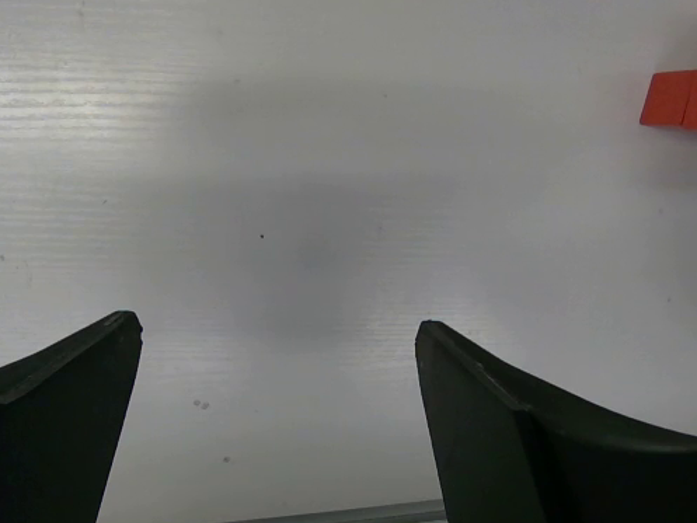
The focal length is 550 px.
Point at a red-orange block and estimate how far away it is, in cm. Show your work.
Pixel: (669, 86)
Opposite edges: (648, 89), (687, 103)
Apparent size = √((687 - 648)² + (103 - 89)²) = 41 px
True size ≈ 2.4 cm
Depth = focal length · true size / apparent size = 550 · 2.4 / 41 = 32.2 cm
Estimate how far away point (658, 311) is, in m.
0.36
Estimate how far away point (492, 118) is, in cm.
30.6
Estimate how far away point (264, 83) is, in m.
0.28
